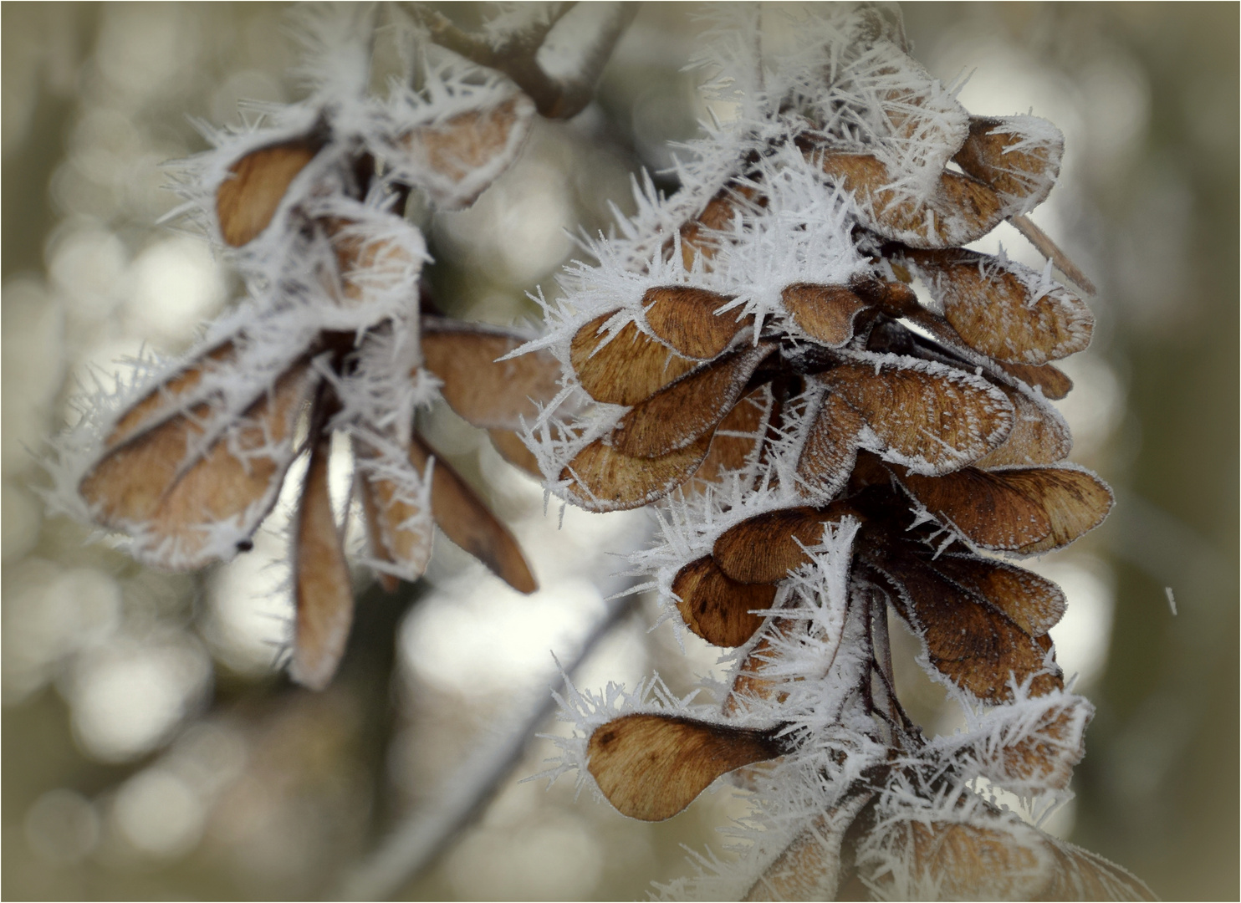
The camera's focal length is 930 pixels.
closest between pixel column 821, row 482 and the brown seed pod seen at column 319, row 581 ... pixel column 821, row 482
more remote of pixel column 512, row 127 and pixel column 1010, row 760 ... pixel column 512, row 127
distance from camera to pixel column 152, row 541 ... 103 millimeters
